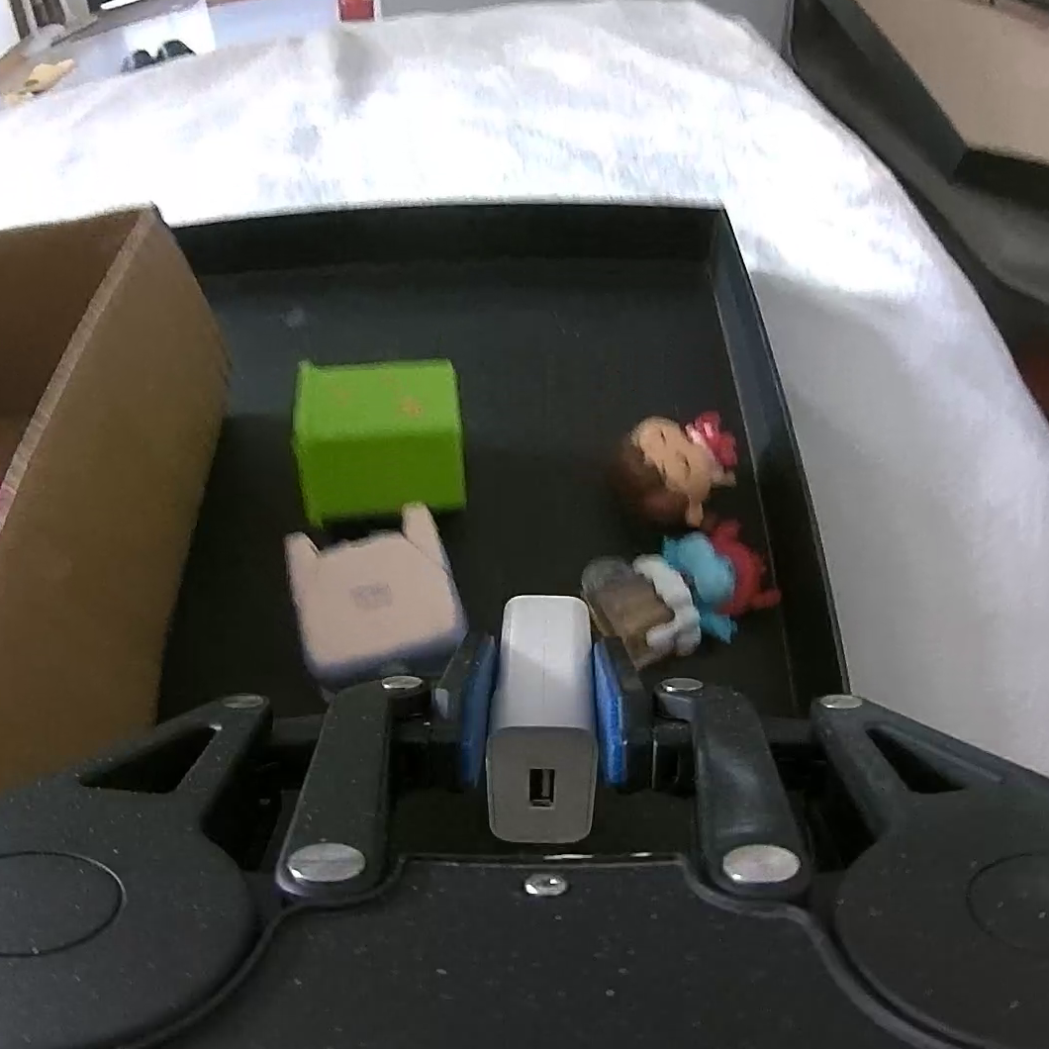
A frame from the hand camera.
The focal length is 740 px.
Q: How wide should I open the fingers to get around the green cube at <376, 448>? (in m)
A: 0.046 meters
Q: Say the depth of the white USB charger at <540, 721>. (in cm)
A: 10.7 centimeters
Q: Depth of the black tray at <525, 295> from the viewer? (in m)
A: 0.285 meters
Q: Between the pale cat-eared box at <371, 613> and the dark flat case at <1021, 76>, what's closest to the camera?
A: The pale cat-eared box
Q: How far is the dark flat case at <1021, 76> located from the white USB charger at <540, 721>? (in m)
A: 0.660 meters
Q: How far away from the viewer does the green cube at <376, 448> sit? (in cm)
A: 19.2 centimeters
